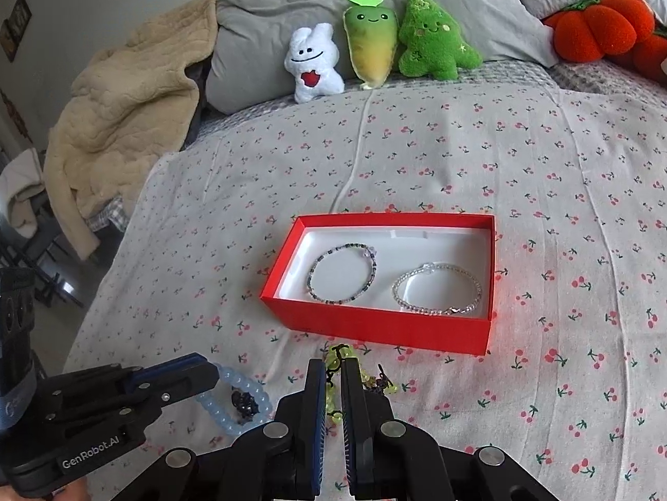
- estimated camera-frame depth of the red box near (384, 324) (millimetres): 222
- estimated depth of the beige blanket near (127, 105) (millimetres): 678
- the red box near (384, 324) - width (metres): 0.11
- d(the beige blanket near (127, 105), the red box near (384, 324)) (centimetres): 97
